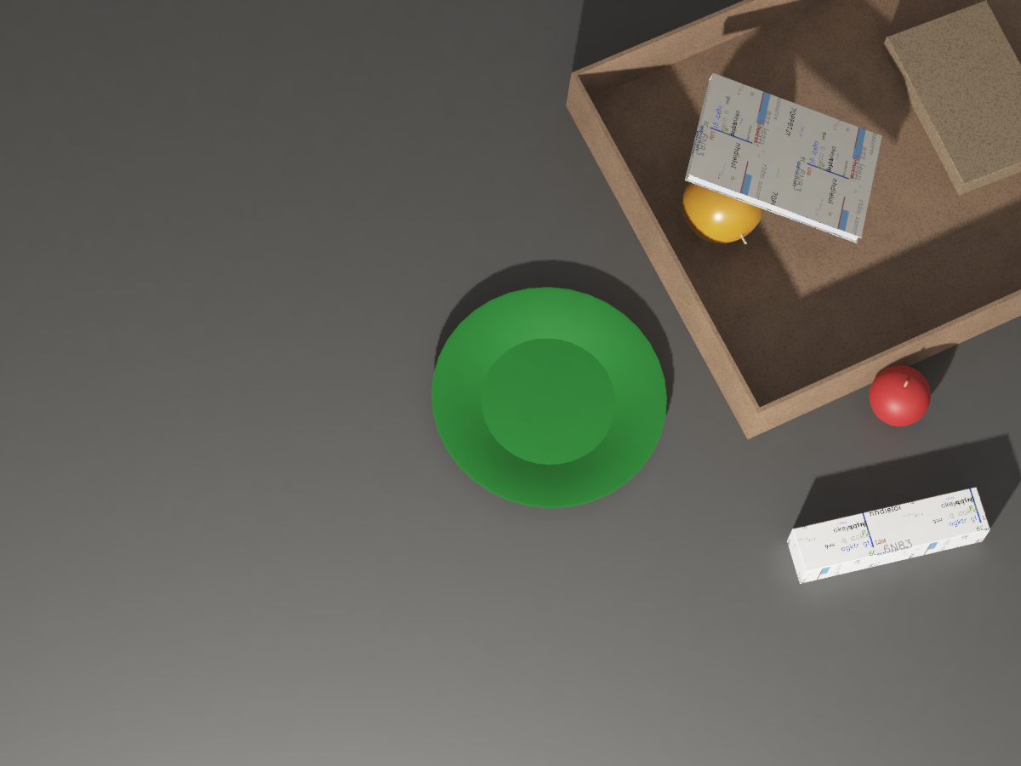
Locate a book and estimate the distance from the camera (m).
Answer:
(784, 157), 3.014 m

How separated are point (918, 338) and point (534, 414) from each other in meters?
0.381

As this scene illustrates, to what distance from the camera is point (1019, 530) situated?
297.7 centimetres

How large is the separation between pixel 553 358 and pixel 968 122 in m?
0.496

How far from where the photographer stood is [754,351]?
3.025m

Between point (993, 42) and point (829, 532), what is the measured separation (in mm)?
569

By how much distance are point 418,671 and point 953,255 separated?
0.694 metres

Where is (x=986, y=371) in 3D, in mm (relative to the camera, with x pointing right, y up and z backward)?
(475, 11, -3035)

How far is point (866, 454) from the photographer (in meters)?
2.996

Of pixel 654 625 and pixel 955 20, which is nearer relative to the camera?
pixel 654 625

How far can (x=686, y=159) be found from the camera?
121.86 inches

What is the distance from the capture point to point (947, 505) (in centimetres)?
294.1

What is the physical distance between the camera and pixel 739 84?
9.965ft

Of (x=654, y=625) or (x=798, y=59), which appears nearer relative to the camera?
(x=654, y=625)

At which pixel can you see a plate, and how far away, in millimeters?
(549, 397), 2994 millimeters

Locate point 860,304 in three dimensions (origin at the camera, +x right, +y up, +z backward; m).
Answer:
(0.351, 0.079, -3.050)

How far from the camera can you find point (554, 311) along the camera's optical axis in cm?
301.8

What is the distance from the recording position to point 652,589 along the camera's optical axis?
293.4 cm
